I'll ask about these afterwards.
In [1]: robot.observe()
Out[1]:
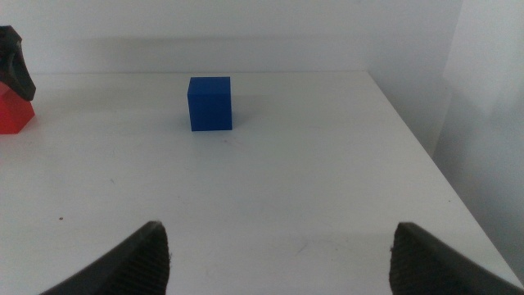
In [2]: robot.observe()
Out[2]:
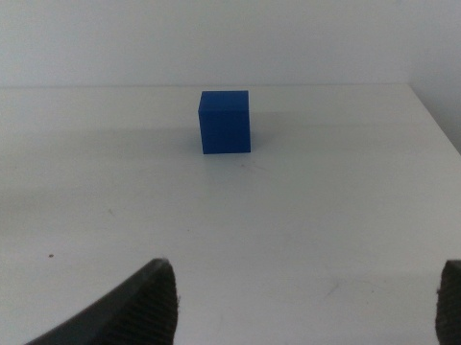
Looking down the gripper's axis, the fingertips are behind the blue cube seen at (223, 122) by 33.9cm.
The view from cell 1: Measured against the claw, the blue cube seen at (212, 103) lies left.
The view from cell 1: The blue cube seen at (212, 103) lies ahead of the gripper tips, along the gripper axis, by 33.9cm.
